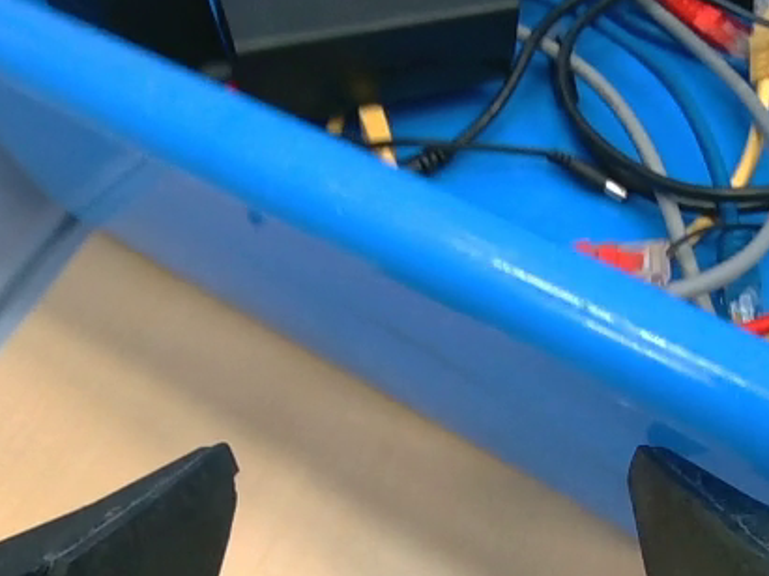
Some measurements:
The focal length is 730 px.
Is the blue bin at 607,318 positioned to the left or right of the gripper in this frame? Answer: right
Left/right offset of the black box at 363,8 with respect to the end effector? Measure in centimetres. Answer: 2.8 cm left
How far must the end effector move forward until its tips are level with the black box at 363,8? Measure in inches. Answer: 7.0 in
